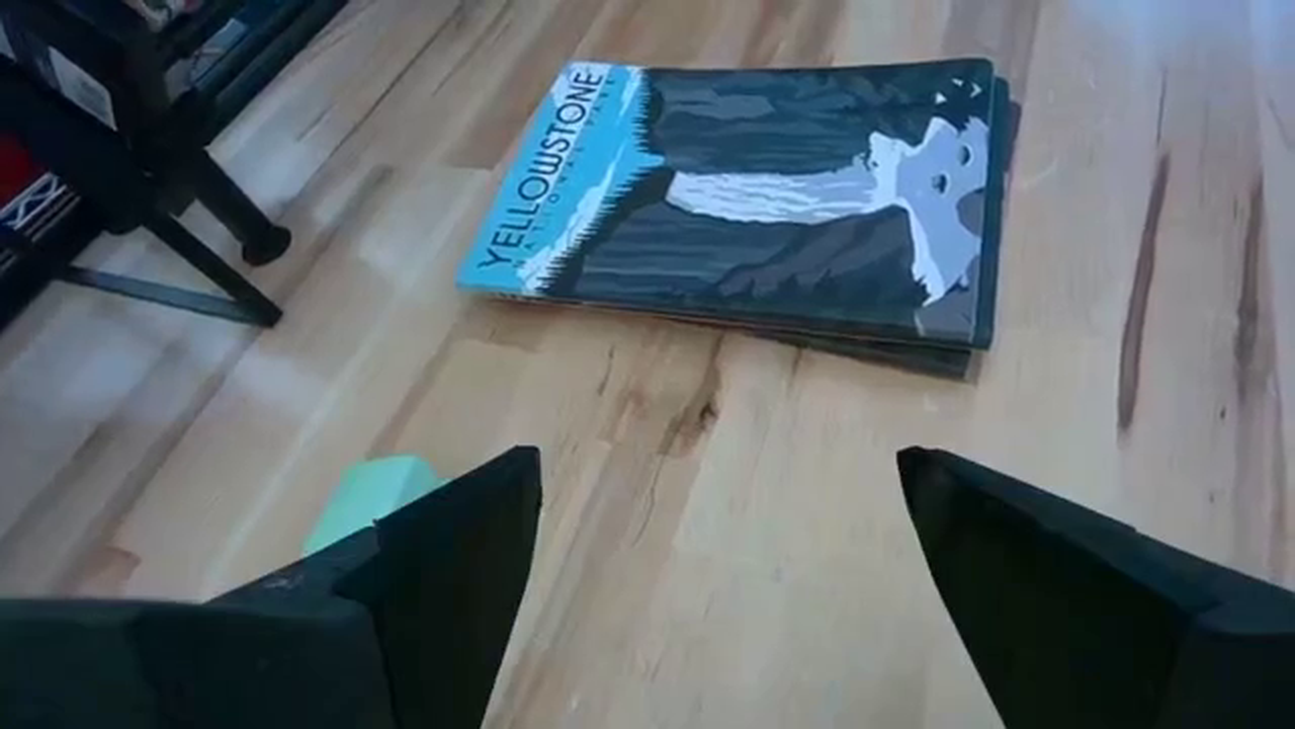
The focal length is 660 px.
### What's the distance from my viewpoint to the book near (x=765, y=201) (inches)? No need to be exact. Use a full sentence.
The book near (x=765, y=201) has a depth from the camera of 11 in.

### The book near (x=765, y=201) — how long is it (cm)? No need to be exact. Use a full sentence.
The longest measurement of the book near (x=765, y=201) is around 24 cm.

